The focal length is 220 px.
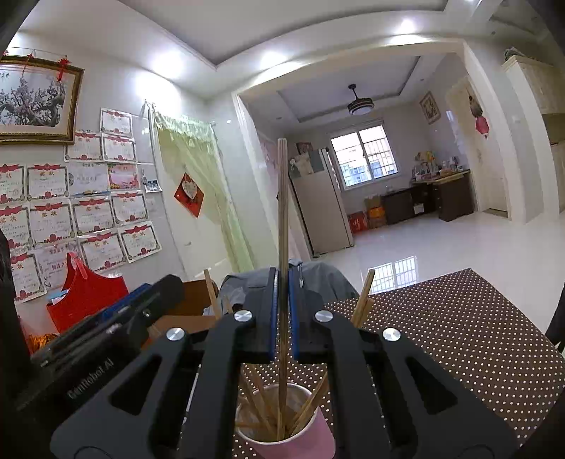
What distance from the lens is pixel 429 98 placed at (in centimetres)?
289.7

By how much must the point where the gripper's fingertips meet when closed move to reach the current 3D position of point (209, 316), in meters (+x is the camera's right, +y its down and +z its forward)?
(-0.240, 0.284, 0.512)

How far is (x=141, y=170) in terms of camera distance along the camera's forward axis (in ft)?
3.932

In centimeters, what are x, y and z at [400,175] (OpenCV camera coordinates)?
(247.7, -90.0, 406.0)

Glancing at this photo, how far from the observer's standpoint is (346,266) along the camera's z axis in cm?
270.9

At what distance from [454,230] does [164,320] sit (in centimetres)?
322.6

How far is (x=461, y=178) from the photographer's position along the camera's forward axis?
8.257 feet

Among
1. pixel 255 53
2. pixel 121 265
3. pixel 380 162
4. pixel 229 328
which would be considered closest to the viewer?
pixel 229 328

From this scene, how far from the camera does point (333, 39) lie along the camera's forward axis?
5.302 feet

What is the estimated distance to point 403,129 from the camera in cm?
386.7

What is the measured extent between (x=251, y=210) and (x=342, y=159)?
115.93 inches

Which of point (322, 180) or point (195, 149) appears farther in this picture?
point (322, 180)

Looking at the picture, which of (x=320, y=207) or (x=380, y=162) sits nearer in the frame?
(x=320, y=207)

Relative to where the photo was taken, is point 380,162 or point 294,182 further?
point 380,162

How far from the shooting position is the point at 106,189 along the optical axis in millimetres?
911

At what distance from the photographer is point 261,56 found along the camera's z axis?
1741 millimetres

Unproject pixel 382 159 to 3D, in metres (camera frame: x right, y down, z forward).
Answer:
(2.115, -1.242, 4.173)

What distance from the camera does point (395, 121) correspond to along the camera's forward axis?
12.814 feet

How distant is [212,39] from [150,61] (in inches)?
22.53

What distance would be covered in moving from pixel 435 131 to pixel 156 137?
172.45 inches

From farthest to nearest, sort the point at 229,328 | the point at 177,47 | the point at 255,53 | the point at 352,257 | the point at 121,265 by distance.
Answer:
1. the point at 352,257
2. the point at 255,53
3. the point at 177,47
4. the point at 121,265
5. the point at 229,328

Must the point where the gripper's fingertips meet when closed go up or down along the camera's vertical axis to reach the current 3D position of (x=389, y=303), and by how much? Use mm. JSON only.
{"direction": "down", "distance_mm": 151}

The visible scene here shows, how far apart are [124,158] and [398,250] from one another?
2.994m

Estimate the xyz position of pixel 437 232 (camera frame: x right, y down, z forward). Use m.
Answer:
(2.174, 0.201, 2.513)

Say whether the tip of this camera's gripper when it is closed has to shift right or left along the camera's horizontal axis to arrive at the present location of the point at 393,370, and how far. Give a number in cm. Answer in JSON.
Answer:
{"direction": "right", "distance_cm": 3.3}

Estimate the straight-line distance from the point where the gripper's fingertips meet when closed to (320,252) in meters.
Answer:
3.567

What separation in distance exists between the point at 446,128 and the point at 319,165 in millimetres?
2445
